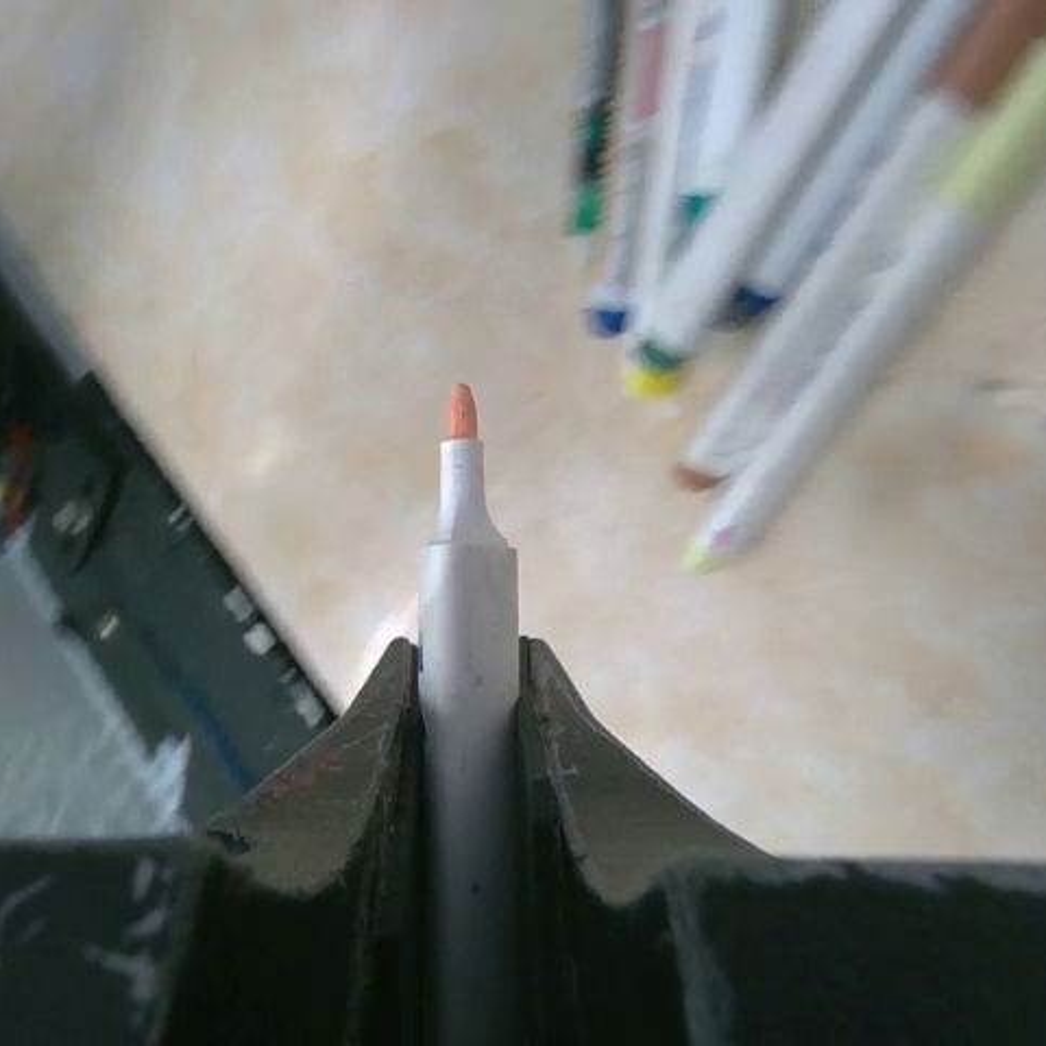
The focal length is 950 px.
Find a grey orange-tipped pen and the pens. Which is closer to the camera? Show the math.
Grey orange-tipped pen: at (467, 633), depth ≈ 11.7 cm
Pens: at (768, 197), depth ≈ 18.5 cm
Comparison: 11.7 < 18.5
Answer: grey orange-tipped pen
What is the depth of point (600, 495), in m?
0.246
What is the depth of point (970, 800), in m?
0.200
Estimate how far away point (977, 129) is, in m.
0.175
